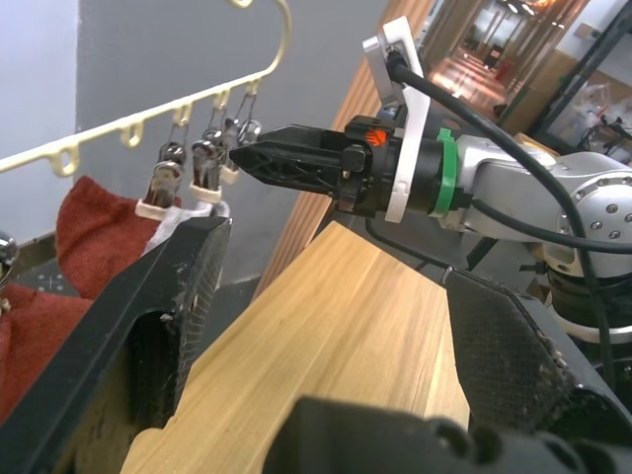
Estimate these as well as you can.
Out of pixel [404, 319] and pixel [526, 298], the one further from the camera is pixel [404, 319].
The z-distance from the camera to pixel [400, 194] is 219 millimeters.
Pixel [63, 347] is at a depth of 56 millimeters.
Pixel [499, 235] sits 230 millimeters from the camera.
